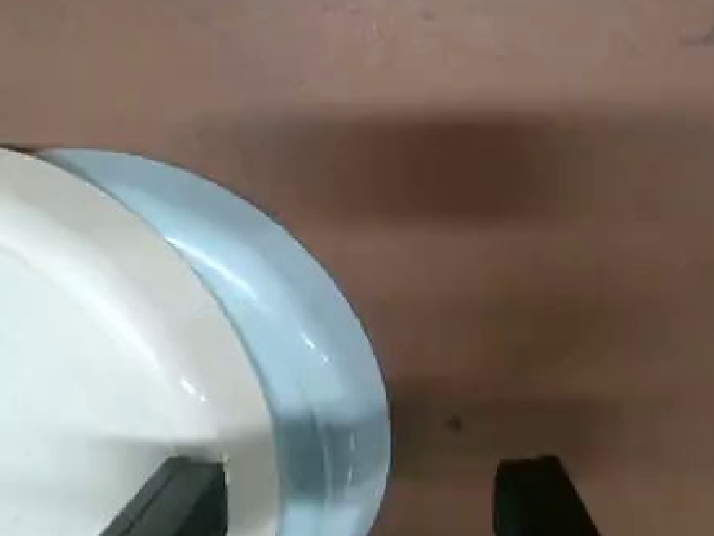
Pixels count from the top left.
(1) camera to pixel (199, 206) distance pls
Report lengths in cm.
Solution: 17.2 centimeters
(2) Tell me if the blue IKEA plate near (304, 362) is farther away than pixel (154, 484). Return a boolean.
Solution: true
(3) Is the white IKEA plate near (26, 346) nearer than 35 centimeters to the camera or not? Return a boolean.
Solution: true
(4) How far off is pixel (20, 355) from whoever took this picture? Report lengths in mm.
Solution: 147 millimeters
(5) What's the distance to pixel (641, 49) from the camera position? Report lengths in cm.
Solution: 15.8 centimeters
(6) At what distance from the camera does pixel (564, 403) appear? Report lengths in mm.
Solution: 189 millimeters
